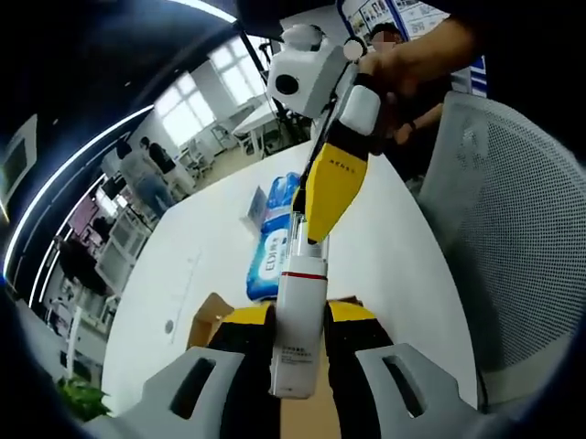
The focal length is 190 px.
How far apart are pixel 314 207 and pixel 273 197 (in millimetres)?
333

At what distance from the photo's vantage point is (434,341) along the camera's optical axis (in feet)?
0.53

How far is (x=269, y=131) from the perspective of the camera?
8.010ft

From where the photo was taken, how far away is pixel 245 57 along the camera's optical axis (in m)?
3.35

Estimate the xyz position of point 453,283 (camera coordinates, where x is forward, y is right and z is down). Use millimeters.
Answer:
(196, 216, 94)

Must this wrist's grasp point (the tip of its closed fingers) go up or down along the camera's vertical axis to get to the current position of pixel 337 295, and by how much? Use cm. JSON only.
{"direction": "down", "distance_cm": 6.9}

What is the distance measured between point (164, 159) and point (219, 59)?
3.04 metres

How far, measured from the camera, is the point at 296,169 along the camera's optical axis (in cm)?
60.0

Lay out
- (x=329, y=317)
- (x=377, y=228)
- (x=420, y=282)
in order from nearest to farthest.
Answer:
(x=329, y=317) < (x=420, y=282) < (x=377, y=228)

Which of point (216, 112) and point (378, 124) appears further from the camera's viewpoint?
point (216, 112)

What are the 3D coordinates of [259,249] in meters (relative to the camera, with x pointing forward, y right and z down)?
(0.367, -0.078, 0.062)

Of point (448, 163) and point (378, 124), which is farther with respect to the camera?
point (448, 163)

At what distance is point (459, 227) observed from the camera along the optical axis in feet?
0.73

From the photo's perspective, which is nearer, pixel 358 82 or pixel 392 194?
pixel 358 82

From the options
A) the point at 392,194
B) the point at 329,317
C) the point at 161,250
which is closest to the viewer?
the point at 329,317

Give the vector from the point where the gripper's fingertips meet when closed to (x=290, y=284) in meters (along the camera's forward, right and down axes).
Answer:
(-0.020, -0.003, -0.012)

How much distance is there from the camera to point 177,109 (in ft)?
12.90

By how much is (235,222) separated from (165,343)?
0.40 meters

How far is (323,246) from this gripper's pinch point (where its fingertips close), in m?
0.04

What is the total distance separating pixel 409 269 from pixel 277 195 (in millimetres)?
302

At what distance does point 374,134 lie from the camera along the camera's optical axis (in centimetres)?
10.4

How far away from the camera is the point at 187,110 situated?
157.61 inches

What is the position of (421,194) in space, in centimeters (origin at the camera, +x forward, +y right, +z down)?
(31.6, 23.2, -4.3)

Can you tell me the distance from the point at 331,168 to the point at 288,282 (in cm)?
6.6

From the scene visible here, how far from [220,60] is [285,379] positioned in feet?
18.09

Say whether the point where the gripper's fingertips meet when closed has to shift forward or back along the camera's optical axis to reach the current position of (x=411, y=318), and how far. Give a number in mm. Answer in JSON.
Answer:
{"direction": "forward", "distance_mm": 74}

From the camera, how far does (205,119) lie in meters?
4.24
